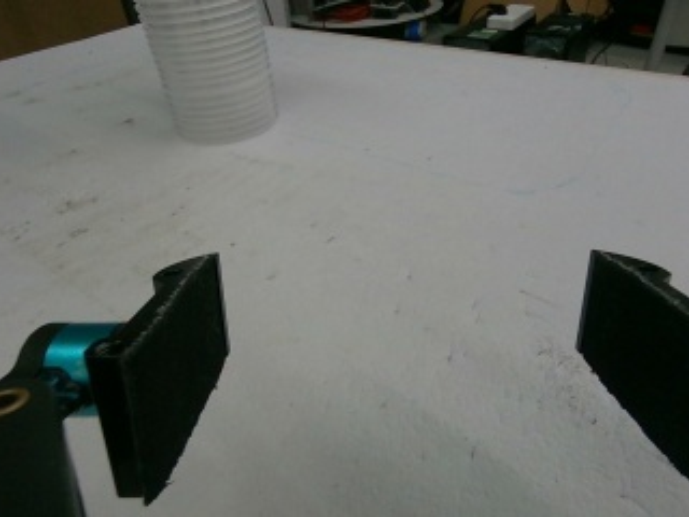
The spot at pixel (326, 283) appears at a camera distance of 19 cm.
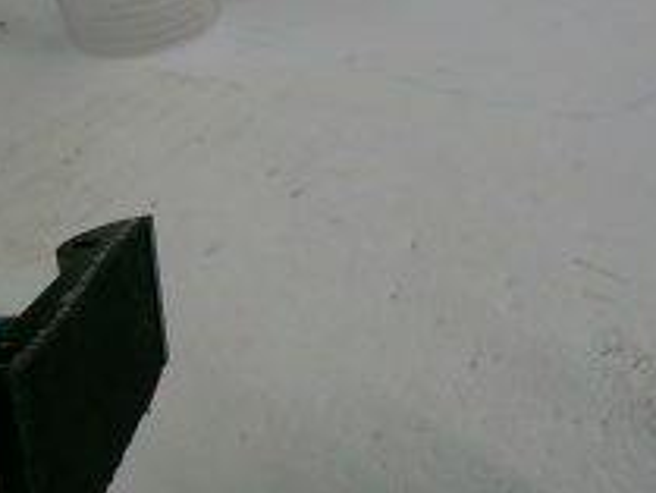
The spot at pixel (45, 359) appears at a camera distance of 7 cm.
